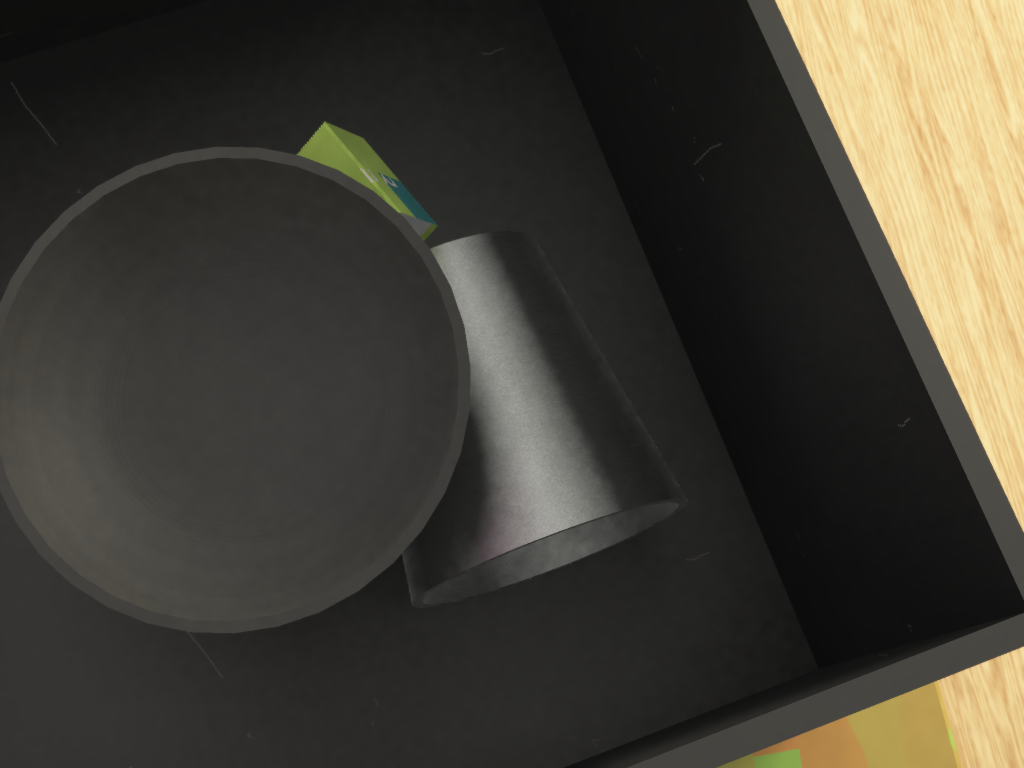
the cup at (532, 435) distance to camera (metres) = 0.370
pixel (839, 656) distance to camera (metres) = 0.410
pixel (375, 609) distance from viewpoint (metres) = 0.436
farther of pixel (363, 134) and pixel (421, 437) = pixel (363, 134)
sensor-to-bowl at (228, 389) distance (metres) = 0.375
